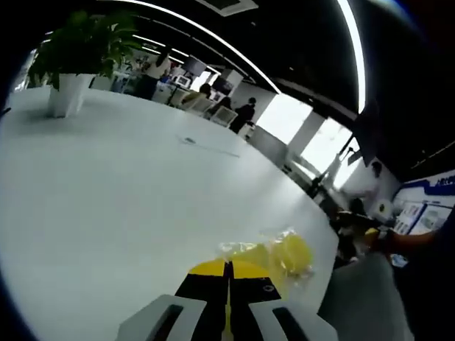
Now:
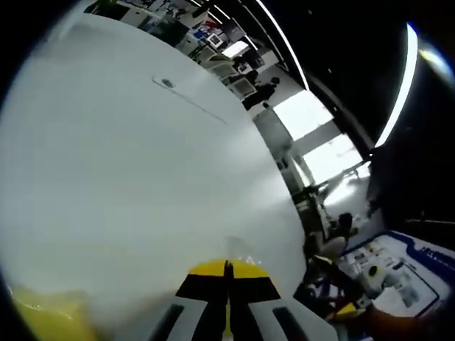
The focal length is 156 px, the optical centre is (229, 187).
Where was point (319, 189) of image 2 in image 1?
[325, 176]
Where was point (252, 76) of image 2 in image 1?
[228, 101]
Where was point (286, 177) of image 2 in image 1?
[294, 178]
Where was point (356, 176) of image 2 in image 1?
[352, 151]
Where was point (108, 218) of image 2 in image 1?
[222, 225]
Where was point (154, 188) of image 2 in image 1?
[232, 206]
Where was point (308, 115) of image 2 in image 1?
[290, 116]
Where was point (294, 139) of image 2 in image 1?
[287, 143]
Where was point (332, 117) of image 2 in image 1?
[311, 108]
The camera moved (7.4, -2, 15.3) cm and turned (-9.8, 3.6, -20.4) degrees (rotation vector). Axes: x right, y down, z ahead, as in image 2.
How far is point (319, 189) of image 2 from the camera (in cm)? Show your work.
In image 1: (325, 176)
Lens distortion: too large to triangulate
Depth ≈ 86.6 cm
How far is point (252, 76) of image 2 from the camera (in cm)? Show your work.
In image 1: (228, 101)
Lens distortion: too large to triangulate
Depth ≈ 250.2 cm
